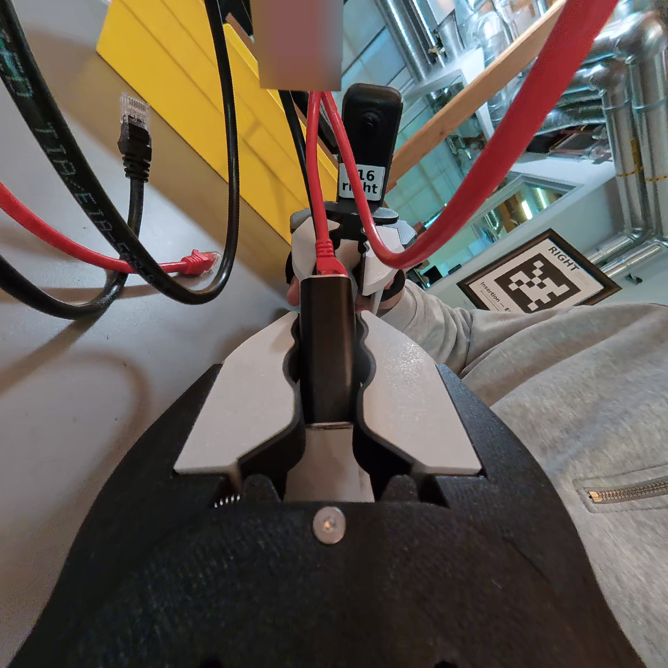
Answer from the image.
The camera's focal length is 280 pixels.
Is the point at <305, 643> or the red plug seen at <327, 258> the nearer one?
The point at <305, 643>
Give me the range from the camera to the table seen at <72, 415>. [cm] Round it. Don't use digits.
Ten centimetres
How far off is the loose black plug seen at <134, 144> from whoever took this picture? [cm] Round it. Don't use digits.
Fourteen centimetres
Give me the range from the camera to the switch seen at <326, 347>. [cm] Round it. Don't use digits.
Ten centimetres
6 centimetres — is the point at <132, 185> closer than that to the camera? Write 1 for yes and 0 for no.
0
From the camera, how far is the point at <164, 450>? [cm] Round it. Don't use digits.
Seven centimetres
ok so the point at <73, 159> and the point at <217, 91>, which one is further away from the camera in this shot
The point at <217, 91>
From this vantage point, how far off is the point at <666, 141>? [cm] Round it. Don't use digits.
One hundred eighty-three centimetres
